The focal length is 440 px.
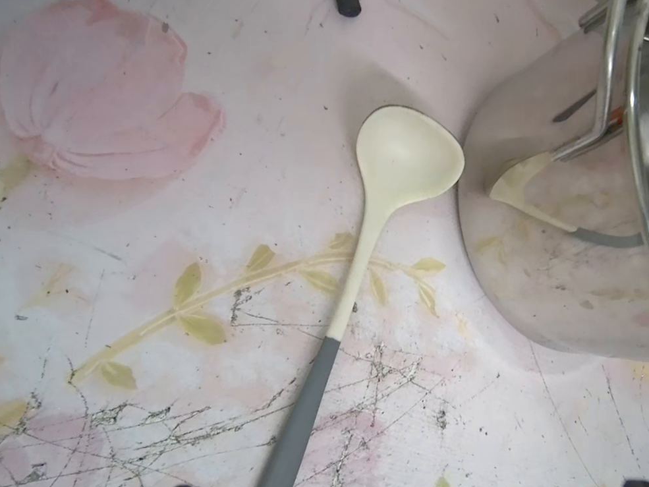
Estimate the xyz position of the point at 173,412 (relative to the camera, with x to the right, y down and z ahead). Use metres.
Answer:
(-0.085, 0.094, 0.283)

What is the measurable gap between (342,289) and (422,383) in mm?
93

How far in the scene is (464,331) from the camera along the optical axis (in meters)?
0.344

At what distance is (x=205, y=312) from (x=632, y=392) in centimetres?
40.3

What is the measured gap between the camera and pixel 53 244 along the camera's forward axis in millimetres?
278

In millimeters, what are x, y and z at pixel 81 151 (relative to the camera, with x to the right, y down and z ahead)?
(-133, -48, 287)

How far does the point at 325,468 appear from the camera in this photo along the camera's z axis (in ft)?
0.991

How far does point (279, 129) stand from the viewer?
32.1 centimetres

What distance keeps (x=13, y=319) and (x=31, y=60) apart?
13.3 centimetres

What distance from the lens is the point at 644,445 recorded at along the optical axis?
38.6 centimetres

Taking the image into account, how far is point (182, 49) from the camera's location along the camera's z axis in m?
0.308

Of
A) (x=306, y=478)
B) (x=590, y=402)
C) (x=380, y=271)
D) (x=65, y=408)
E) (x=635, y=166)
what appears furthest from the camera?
(x=590, y=402)

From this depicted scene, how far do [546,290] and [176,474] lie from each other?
0.255 m

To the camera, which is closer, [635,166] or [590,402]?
[635,166]

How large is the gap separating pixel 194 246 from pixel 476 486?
0.268 meters

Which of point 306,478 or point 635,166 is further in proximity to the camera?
point 306,478

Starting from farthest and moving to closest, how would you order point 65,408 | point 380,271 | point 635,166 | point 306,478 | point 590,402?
point 590,402 → point 380,271 → point 306,478 → point 65,408 → point 635,166

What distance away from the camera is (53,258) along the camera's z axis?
277 mm

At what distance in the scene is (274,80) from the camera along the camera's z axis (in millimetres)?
323

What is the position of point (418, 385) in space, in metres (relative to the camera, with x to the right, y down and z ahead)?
(0.073, 0.102, 0.327)

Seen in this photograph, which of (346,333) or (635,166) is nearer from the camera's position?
(635,166)

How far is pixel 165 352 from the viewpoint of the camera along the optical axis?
285mm

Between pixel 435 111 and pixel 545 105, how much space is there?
0.349 ft
